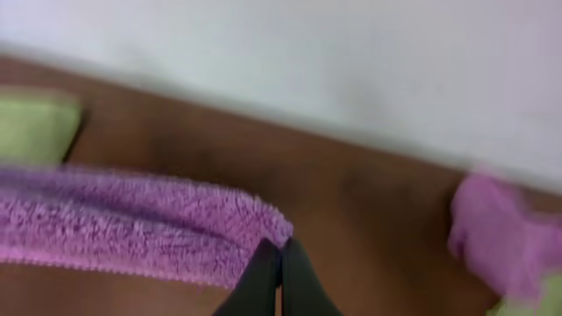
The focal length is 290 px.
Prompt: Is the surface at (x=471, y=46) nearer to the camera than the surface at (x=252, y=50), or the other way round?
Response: surface at (x=471, y=46)

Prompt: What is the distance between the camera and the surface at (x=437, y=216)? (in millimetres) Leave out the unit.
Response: 450

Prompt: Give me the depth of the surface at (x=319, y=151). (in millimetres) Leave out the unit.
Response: 492

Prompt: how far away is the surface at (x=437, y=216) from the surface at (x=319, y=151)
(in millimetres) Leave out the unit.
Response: 215

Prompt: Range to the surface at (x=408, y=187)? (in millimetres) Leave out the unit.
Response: 472

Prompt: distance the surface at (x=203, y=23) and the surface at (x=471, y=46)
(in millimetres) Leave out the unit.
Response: 383

